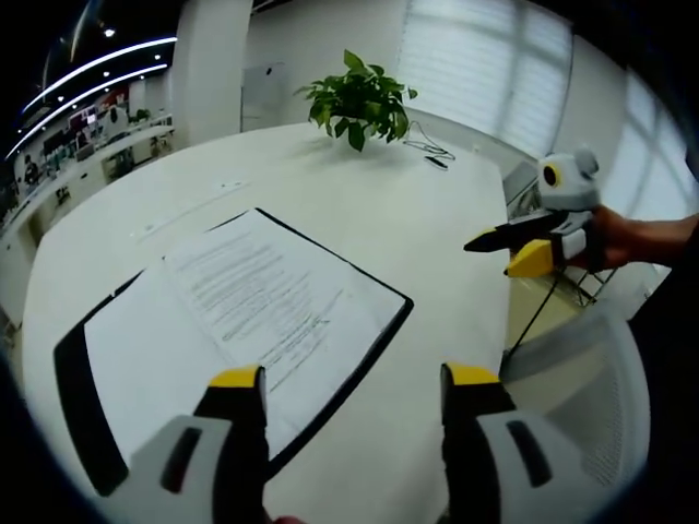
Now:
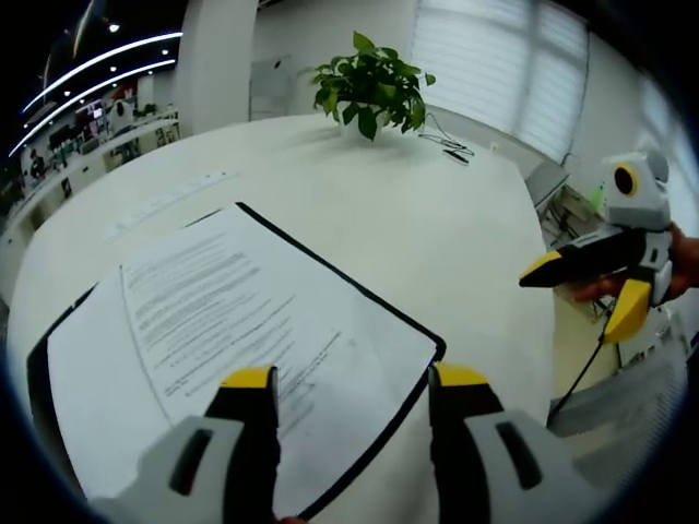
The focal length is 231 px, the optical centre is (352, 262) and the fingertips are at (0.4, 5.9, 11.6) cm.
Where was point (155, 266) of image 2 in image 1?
[200, 256]
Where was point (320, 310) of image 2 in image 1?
[328, 279]
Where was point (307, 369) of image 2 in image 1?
[321, 314]
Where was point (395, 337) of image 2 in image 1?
[378, 295]
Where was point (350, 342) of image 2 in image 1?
[349, 295]
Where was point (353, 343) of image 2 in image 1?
[351, 296]
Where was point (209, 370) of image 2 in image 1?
[256, 321]
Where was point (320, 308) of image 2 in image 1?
[328, 277]
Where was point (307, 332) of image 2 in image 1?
[321, 291]
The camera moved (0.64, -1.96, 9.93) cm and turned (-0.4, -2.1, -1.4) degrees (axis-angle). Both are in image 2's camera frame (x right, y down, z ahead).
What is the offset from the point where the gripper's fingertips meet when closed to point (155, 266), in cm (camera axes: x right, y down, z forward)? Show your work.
Same point in image 1: (200, 256)
Lens distortion: too large to triangulate
Depth by eye: about 18.2 cm
Right of the camera: about -21.3 cm
Down from the camera: about 0.5 cm
From the fingertips = (right, down, depth) - fingertips = (-21.3, 0.5, 18.2) - (0.4, 5.9, 11.6) = (-21.7, -5.4, 6.6) cm
Between the fingers? no
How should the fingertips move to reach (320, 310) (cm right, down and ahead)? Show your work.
Same point in image 1: (328, 279)
Lens distortion: small
With the camera's turn undone = (328, 279) rotated by (0.4, 2.1, 1.4) degrees = (336, 277)
Parallax in y = 277 - 310 = -33 px
Pixels from centre = 277 - 262 = 15 px
Depth = (focal length * move down - pixels from centre * move ahead) / parallax = (231 * (-1.96) - 15 * 9.93) / (-33) = (-452.76 - 148.95) / (-33) = -601.71 / (-33) = 18.2 cm
Right of the camera = (x - centre x) * depth / focal length = (320 - 352) * 18.2 / 231 = -2.5 cm
Down from the camera = (y - centre y) * depth / focal length = (310 - 262) * 18.2 / 231 = 3.8 cm
From the fingertips = (right, down, depth) - fingertips = (-2.5, 3.8, 18.2) - (0.4, 5.9, 11.6) = (-2.9, -2.1, 6.6) cm
Between the fingers? no
